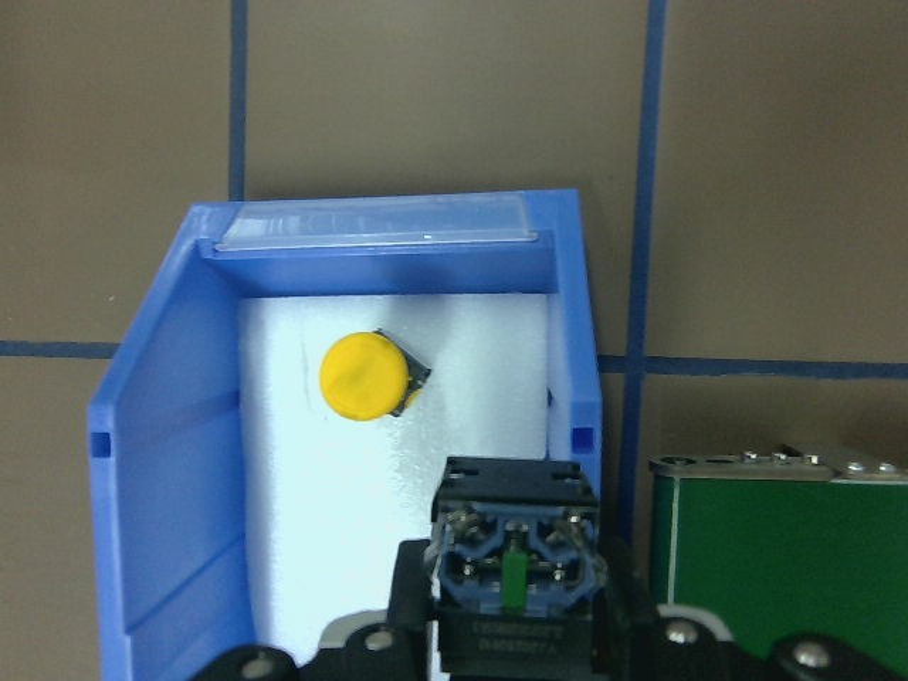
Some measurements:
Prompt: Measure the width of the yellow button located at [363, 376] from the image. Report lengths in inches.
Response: Roughly 1.5 inches.

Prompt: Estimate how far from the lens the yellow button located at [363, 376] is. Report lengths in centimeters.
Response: 27.9 centimeters, roughly.

